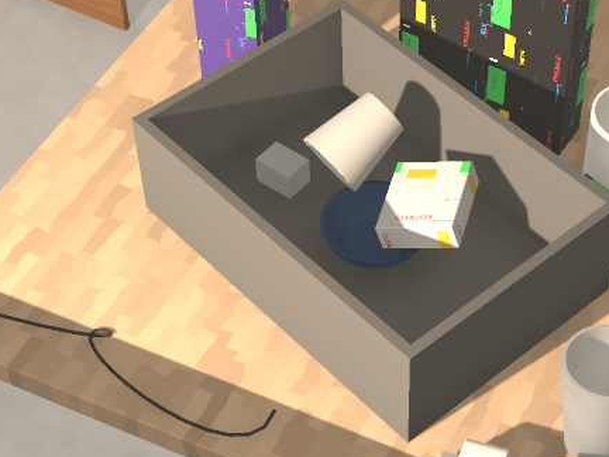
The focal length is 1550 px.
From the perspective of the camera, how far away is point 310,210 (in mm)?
1536

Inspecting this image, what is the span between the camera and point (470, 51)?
1.547 metres

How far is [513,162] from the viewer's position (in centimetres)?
145.6

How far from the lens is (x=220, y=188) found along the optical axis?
4.589ft

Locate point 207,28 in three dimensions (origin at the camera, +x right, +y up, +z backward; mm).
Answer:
(-96, 198, -1564)

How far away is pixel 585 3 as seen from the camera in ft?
4.768

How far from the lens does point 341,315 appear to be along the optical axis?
132.2 centimetres

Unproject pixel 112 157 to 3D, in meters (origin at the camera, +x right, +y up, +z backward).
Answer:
(-0.195, 0.072, -1.600)

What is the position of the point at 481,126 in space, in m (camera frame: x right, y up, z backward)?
(0.168, 0.097, -1.468)

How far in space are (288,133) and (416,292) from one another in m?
0.250

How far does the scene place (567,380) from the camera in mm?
1256

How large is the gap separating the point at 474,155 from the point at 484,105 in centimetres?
6.4

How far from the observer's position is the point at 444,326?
128.3 centimetres

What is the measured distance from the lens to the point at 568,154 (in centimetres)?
158.1
